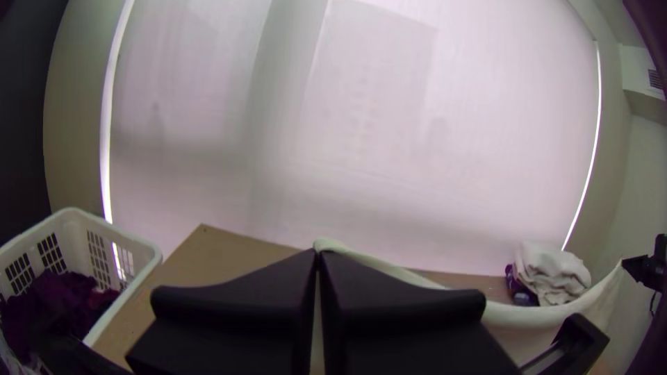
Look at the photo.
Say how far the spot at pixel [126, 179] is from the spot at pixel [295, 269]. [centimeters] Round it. Approx. 76cm
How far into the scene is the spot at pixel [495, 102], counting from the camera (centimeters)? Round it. Approx. 50cm
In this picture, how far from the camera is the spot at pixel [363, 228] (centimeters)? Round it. Approx. 61cm
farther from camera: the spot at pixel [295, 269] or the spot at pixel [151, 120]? The spot at pixel [151, 120]
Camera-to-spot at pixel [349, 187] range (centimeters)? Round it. Approx. 58cm
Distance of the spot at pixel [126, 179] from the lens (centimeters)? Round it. Approx. 56cm
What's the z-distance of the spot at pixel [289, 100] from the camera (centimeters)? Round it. Approx. 51cm
